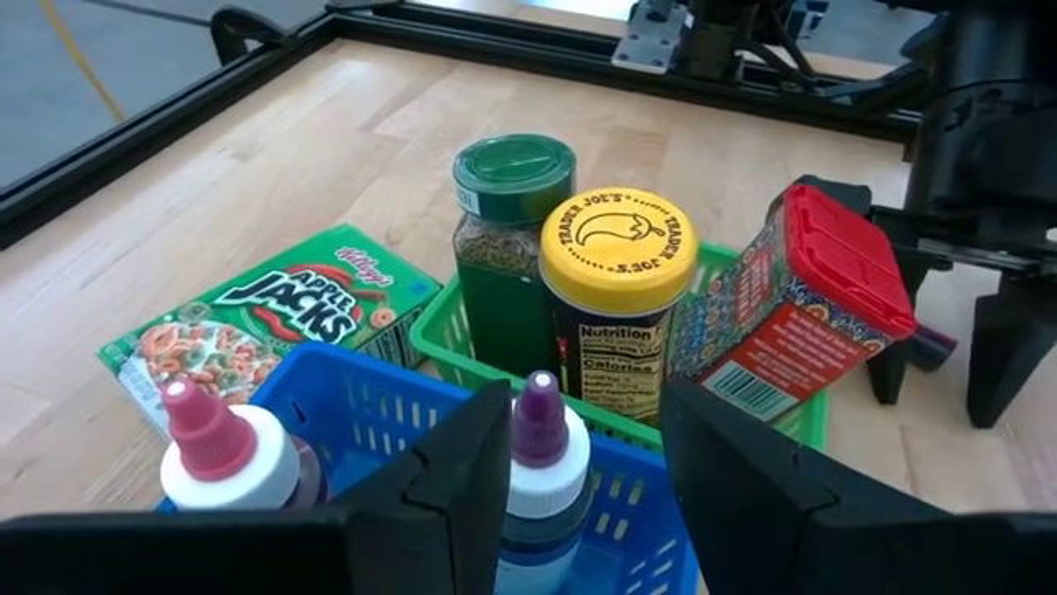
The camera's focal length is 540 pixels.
Q1. In an unaltered print of this photo, which half, right or left, should you tell a friend to check for the red-lidded container at (805, 308)?
A1. Right.

Q2. If we cropped this photo down to only its right half, would the red-lidded container at (805, 308) still be in it?
A2. Yes.

Q3. Would the camera flash's light be weaker by the time it reached the purple-capped bottle at (549, 503) than at the green-lidded jar at (516, 167)?
A3. No.

